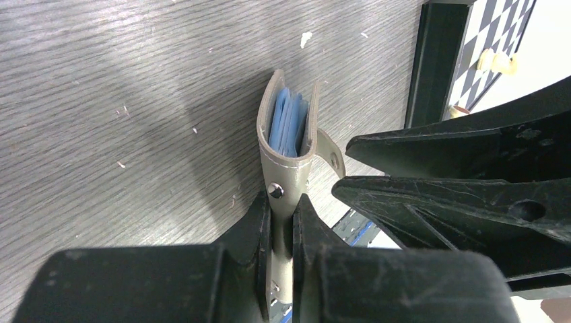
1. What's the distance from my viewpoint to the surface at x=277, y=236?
5.0 in.
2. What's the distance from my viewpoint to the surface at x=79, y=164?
4.2 in.
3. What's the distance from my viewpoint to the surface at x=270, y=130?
5.1 in.
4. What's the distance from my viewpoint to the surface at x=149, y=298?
1.2 in.
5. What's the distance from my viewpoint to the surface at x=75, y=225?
4.5 in.
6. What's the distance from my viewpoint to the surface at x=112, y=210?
4.8 in.
